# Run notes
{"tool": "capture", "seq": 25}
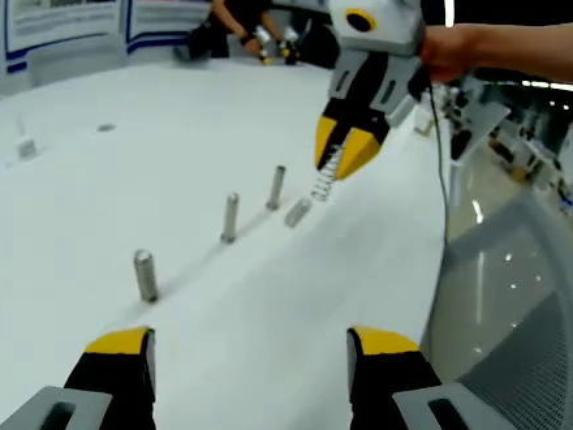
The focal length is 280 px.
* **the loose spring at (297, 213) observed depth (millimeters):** 348
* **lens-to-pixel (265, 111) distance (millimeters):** 652
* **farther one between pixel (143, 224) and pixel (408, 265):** pixel (408, 265)
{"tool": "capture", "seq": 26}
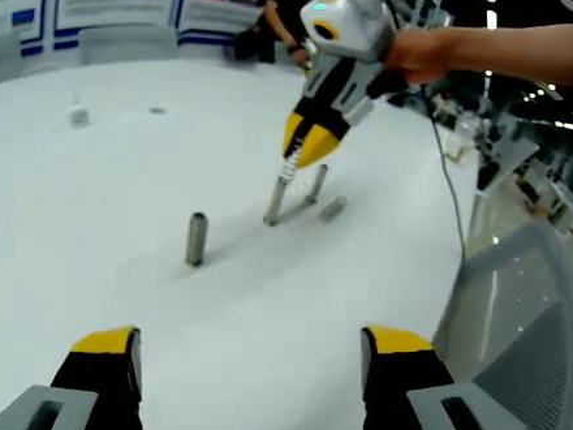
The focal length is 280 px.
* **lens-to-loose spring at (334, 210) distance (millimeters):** 371
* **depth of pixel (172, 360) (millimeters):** 170
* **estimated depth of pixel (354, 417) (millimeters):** 171
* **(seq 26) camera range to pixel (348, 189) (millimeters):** 443
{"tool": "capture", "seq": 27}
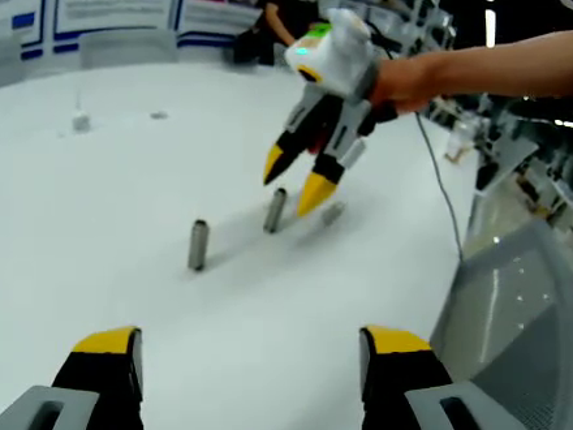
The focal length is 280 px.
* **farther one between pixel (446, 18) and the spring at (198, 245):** pixel (446, 18)
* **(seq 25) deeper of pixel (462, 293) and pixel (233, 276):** pixel (462, 293)
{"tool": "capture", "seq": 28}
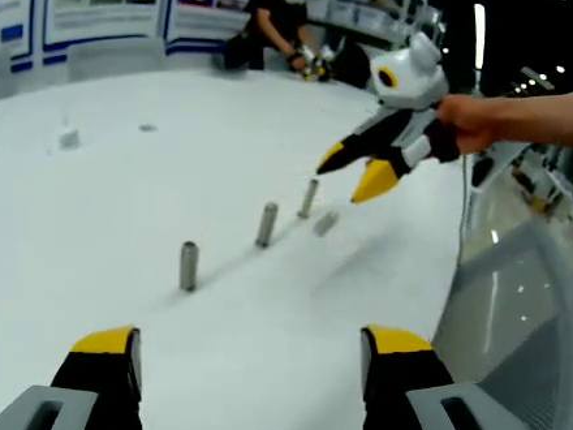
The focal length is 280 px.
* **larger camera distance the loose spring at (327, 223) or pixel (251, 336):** loose spring at (327, 223)
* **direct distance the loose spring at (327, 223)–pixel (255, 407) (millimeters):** 253
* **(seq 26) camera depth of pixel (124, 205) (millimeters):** 270
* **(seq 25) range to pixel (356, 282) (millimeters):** 287
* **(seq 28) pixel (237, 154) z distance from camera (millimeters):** 486
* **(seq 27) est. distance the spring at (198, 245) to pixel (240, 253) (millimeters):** 64
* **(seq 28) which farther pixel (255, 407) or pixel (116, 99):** pixel (116, 99)
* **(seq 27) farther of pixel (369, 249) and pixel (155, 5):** pixel (155, 5)
